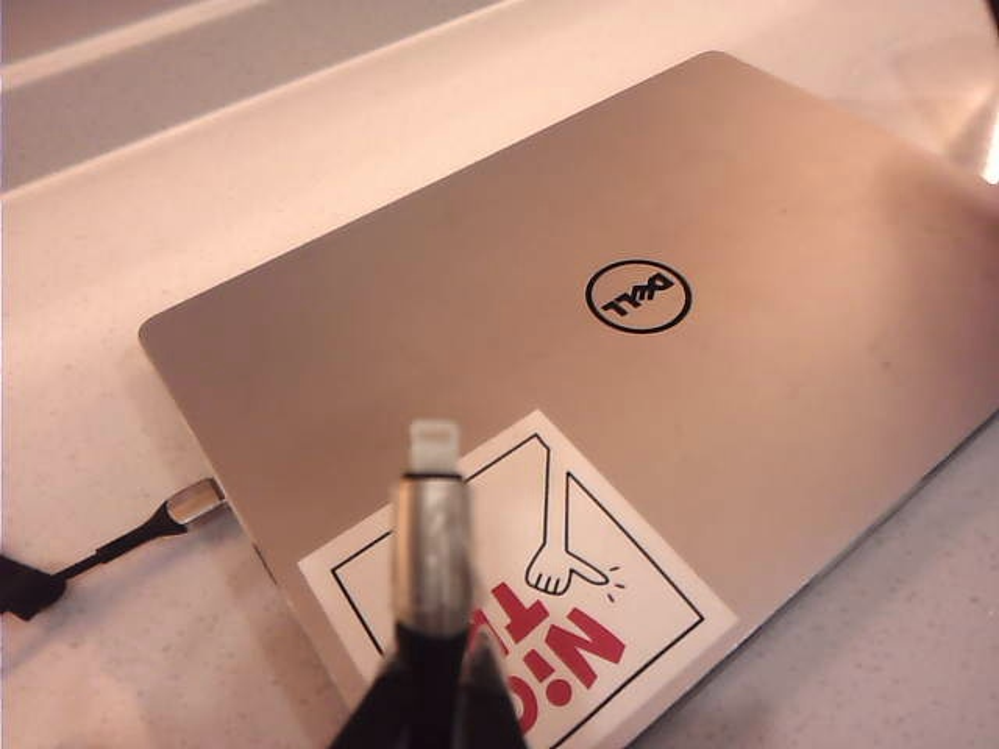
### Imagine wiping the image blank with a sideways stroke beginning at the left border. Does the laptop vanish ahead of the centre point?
No

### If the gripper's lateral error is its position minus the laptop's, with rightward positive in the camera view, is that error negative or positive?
Negative

